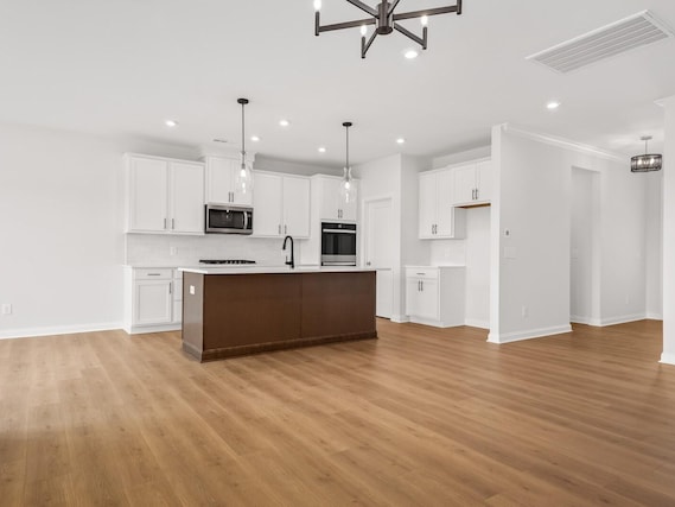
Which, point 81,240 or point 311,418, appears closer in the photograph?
point 311,418

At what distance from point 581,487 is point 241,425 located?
1852mm

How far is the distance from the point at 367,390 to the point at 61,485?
2.13 meters

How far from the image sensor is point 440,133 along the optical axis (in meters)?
5.85

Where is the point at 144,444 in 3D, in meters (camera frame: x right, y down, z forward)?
(-1.08, 1.07, 2.36)

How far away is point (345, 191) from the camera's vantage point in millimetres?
5007

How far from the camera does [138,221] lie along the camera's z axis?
19.0 feet

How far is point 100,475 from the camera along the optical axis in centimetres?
202

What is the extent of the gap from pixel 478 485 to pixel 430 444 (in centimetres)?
44

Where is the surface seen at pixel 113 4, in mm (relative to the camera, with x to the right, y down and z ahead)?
(-1460, -1622, 2732)

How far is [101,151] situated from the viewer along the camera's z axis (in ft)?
19.2

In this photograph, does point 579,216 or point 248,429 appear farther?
point 579,216

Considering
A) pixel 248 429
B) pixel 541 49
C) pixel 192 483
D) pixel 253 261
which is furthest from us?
pixel 253 261

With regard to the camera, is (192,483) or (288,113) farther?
(288,113)

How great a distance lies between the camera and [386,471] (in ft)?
6.99

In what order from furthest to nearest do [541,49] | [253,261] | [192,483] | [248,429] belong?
[253,261] > [541,49] > [248,429] > [192,483]

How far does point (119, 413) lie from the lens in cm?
281

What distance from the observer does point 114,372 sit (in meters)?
3.80

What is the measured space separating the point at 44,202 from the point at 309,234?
3.91 meters

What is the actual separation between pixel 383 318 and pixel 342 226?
1.79 meters

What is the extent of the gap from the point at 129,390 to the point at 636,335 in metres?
6.35

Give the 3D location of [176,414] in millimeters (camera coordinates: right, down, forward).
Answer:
(-1078, 1077, 2817)

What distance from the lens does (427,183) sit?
702 centimetres
